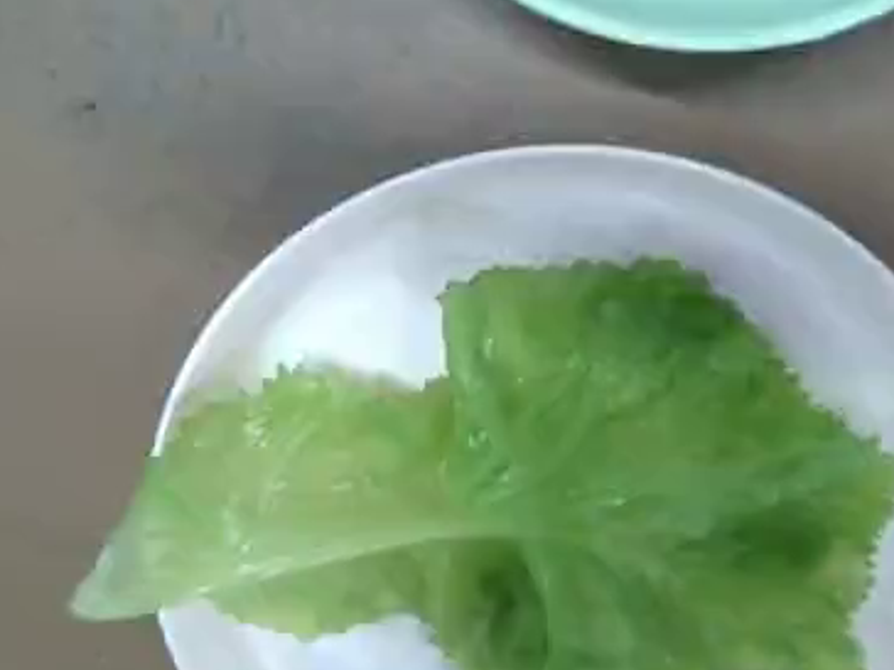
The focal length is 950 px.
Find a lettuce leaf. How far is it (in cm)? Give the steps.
Pixel: (620, 511)
Edge pixels: (260, 391), (850, 628)
Span in the image = sqrt((850 - 260)**2 + (628 - 391)**2) = 636 px
Physical span ~ 13.9 cm
Distance = focal length * physical span / span in the image = 950 * 13.9 / 636 = 20.8 cm
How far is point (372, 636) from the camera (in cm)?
22.8
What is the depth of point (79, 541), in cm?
22.7
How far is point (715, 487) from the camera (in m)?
0.202
